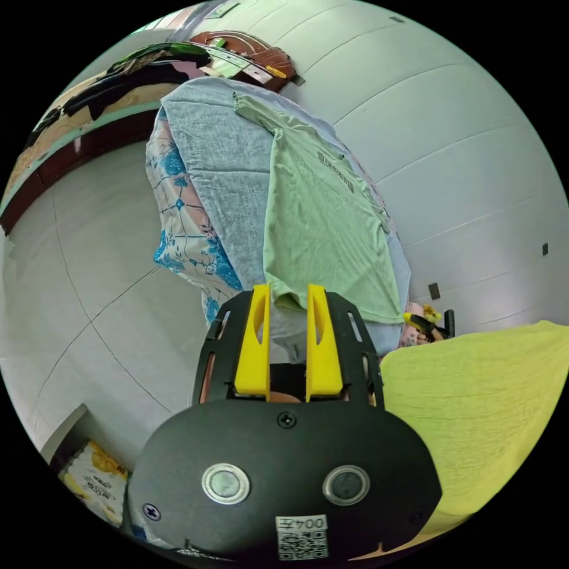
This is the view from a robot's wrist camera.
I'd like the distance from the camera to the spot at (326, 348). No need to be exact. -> 0.08 m
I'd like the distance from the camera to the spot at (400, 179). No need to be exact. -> 1.14 m
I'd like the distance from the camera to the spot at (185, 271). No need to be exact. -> 0.29 m
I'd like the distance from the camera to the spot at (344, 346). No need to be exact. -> 0.08 m
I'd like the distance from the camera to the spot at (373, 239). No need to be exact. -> 0.67 m
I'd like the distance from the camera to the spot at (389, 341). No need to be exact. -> 0.55 m
